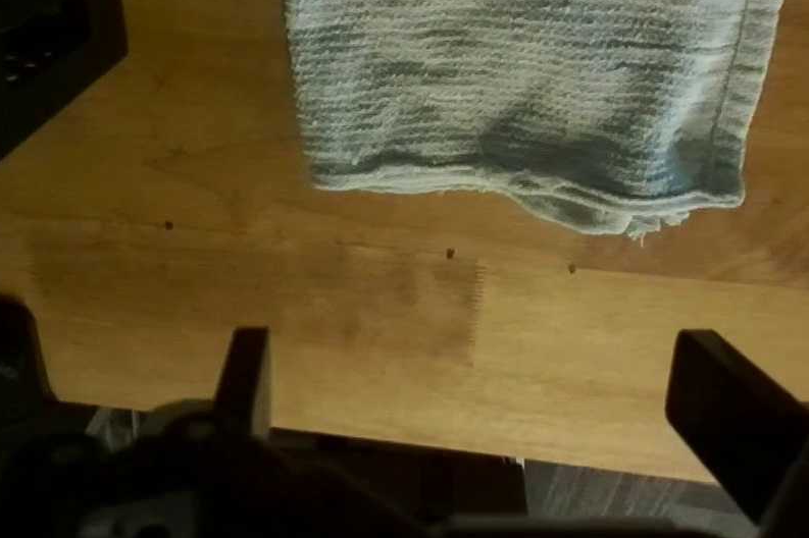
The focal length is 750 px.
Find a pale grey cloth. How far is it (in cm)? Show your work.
Position in the image: (535, 15)
Opposite edges: (292, 58), (767, 58)
Size in pixels = 767 - 292 = 475 px
True size ≈ 20.6 cm
Depth = focal length * true size / size in pixels = 750 * 20.6 / 475 = 32.5 cm
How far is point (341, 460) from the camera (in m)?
0.90
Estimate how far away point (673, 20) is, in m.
0.31
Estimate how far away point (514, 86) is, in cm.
34.7
